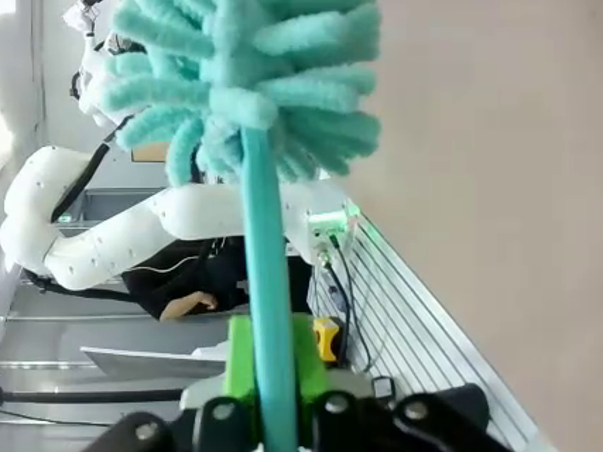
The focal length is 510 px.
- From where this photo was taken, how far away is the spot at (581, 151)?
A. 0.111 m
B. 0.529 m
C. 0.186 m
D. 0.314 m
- D
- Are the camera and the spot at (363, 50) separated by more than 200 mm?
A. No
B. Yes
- A
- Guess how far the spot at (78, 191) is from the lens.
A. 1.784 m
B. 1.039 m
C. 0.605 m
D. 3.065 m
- B
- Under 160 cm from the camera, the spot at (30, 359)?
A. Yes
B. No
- B
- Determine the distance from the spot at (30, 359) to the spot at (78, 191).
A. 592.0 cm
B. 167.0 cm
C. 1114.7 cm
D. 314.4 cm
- D
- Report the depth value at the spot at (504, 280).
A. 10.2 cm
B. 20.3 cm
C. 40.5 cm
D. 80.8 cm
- C
